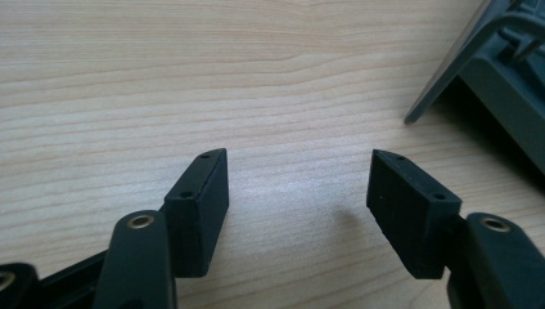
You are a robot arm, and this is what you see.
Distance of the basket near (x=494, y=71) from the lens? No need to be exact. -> 0.11 m
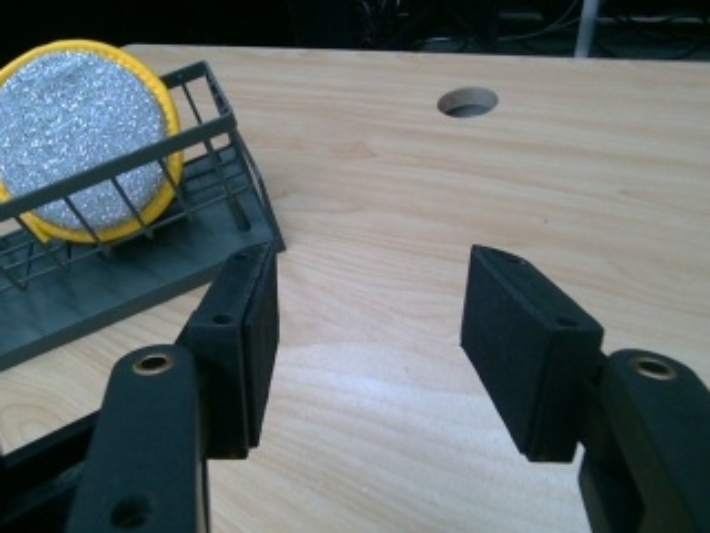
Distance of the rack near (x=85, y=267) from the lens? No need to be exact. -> 0.32 m
